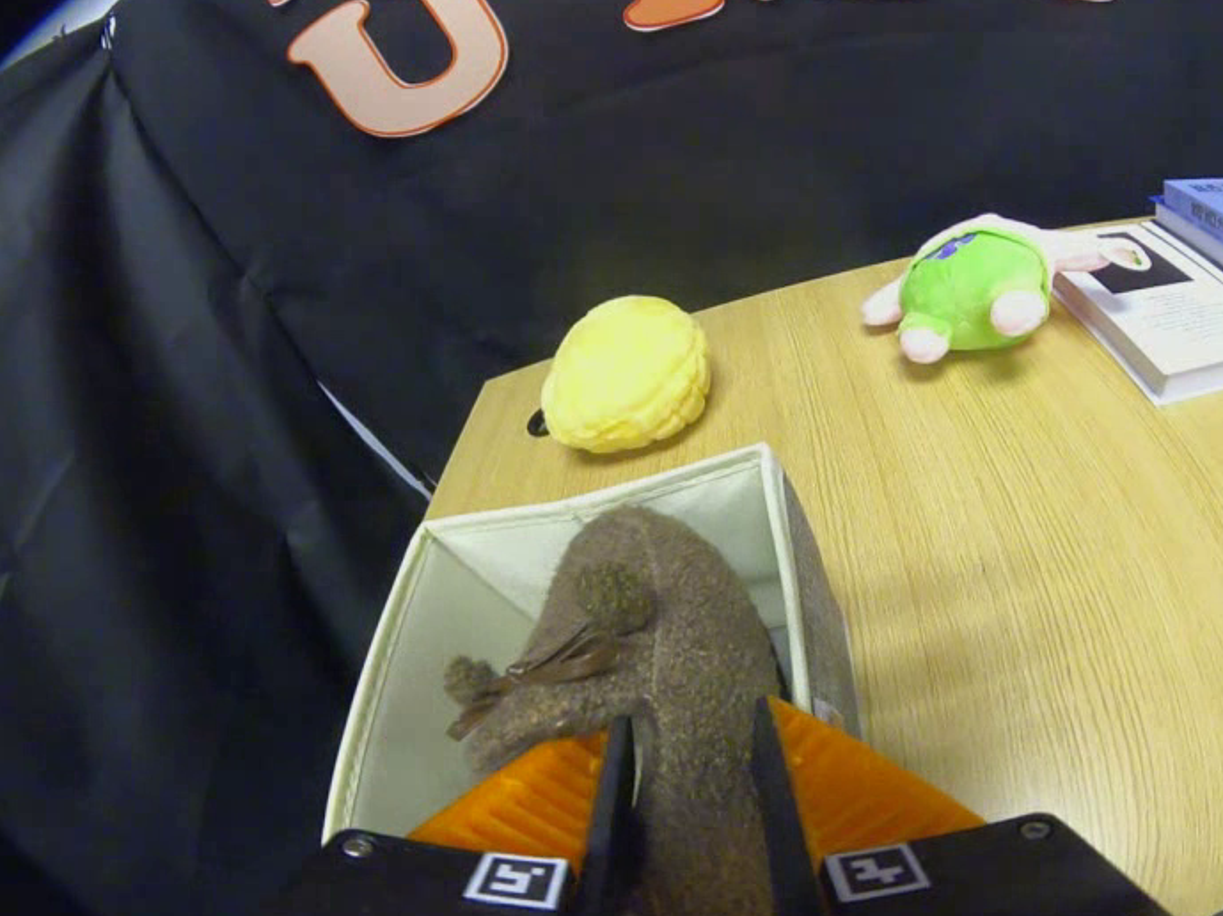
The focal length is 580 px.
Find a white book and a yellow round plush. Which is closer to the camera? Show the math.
White book: at (1163, 299), depth ≈ 37.2 cm
Yellow round plush: at (627, 384), depth ≈ 47.5 cm
Comparison: 37.2 < 47.5
Answer: white book
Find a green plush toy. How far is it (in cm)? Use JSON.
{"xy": [966, 304], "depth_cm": 39.6}
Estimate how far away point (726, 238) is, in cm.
68.8
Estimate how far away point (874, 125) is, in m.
0.550
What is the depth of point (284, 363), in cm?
74.7
